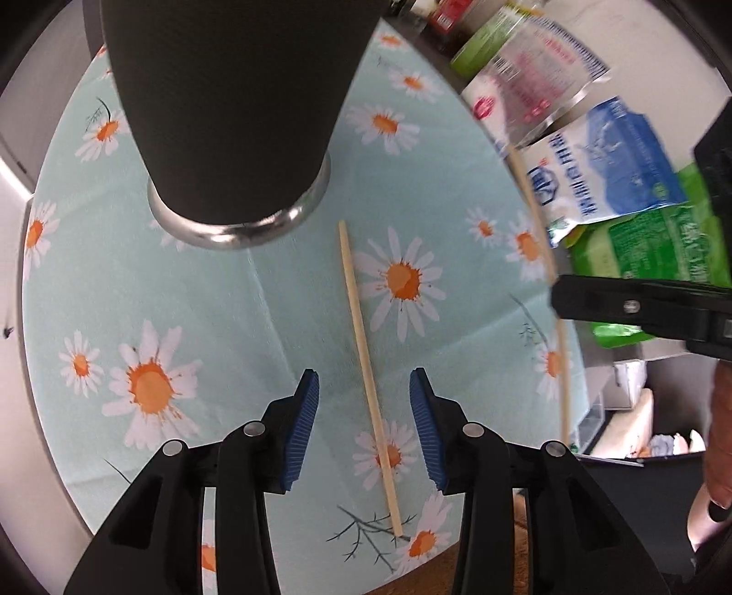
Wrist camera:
Of the surface at (475, 371) and the surface at (582, 283), the one in front from the camera's view is the surface at (582, 283).
The distance from the camera to the surface at (346, 540) is 12.3 cm.
The real-world distance between the surface at (452, 116) and the surface at (346, 540) is approximately 35.8 cm.
